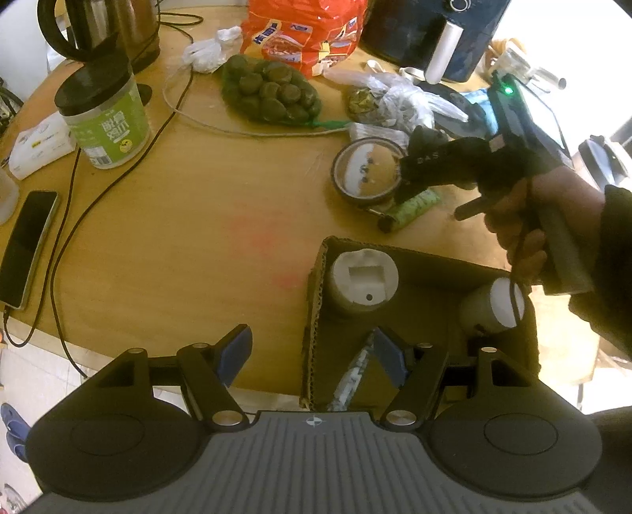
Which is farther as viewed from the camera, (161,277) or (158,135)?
(158,135)

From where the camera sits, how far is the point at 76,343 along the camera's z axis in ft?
0.735

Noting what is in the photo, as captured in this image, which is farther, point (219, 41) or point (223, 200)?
point (219, 41)

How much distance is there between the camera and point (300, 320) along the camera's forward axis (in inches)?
10.90

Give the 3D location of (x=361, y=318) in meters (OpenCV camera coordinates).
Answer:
(0.046, 0.053, 0.279)

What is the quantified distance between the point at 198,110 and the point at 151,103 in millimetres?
85

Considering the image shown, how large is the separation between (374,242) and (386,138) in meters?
0.143

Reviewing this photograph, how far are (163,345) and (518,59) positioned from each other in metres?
0.809

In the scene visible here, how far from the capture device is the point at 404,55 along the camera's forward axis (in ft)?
1.454

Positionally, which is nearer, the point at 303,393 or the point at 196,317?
the point at 303,393

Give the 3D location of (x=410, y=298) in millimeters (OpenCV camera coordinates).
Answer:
(102, 36, 295)

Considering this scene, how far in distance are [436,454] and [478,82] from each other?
30.71 inches

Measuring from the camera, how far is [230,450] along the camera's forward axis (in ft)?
0.161

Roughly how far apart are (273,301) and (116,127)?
264mm

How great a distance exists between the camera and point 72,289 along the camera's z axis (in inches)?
9.48

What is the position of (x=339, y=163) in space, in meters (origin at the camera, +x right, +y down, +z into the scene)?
(0.030, -0.116, 0.325)

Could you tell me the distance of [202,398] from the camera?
0.219 ft

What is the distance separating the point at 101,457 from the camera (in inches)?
1.49

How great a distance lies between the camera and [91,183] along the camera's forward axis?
283mm

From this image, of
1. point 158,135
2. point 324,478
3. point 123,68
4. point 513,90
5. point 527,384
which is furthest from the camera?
point 158,135

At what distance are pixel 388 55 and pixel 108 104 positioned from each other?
1.626 ft

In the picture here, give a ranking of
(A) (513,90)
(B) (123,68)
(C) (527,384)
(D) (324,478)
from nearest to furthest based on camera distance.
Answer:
(D) (324,478), (C) (527,384), (A) (513,90), (B) (123,68)

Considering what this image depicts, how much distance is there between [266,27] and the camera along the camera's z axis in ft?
1.063
